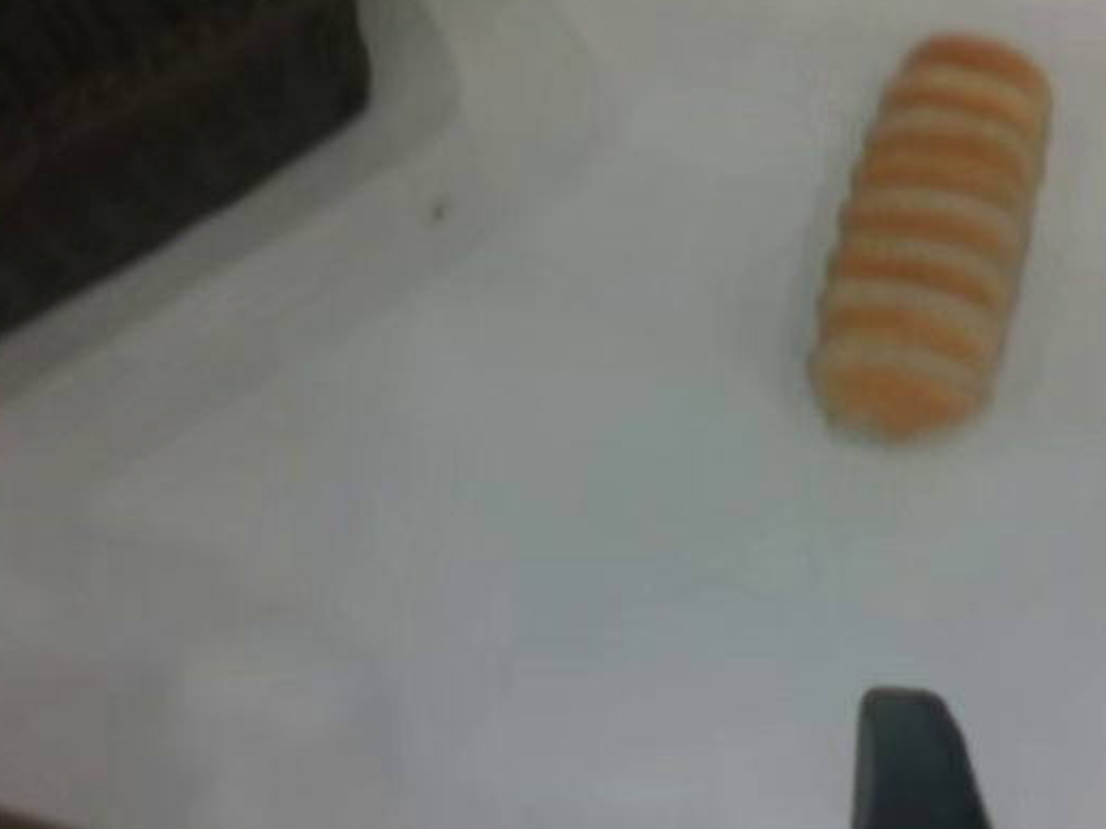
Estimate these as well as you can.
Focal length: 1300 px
### teleop here, will the bread fit between the pads at 4cm open? Yes or no?
No

### Depth reading at the basket in cm?
40.2cm

### Next: overall length of the bread. Measure in cm.
14.4cm

